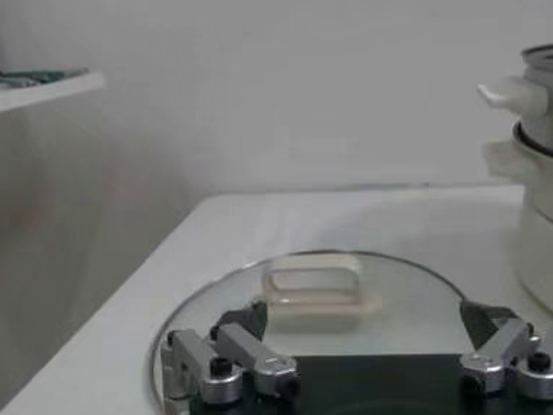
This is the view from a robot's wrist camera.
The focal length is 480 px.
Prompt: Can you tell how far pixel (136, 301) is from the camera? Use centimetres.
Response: From the lens, pixel (136, 301) is about 52.1 cm away.

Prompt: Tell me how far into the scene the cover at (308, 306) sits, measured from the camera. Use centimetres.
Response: The cover at (308, 306) appears at a camera distance of 41.5 cm.

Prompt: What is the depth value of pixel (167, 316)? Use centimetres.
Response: Seen from the camera, pixel (167, 316) lies at a depth of 48.8 cm.

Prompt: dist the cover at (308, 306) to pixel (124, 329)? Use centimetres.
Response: The straight-line distance between the cover at (308, 306) and pixel (124, 329) is 18.3 cm.

